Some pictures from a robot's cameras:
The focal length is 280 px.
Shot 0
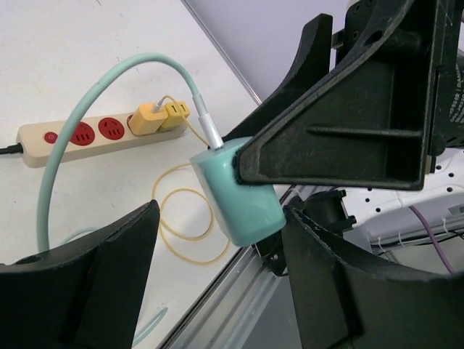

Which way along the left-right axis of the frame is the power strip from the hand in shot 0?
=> Left.
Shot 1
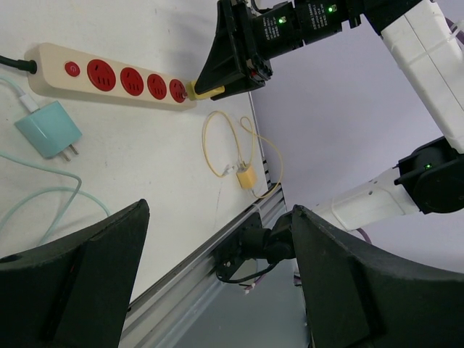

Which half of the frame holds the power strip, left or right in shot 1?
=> Left.
